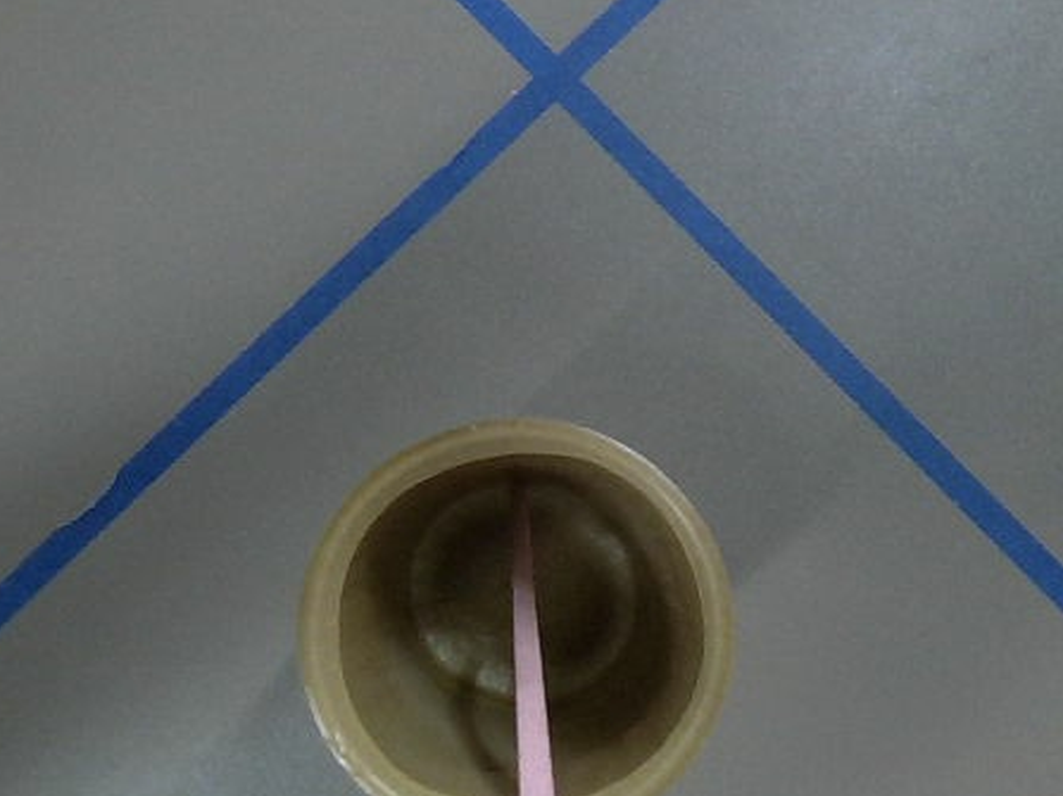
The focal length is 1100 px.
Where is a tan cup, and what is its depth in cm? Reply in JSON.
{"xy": [410, 578], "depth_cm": 31.9}
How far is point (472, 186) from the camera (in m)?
0.341
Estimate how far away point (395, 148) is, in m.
0.341
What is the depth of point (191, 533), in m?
0.334
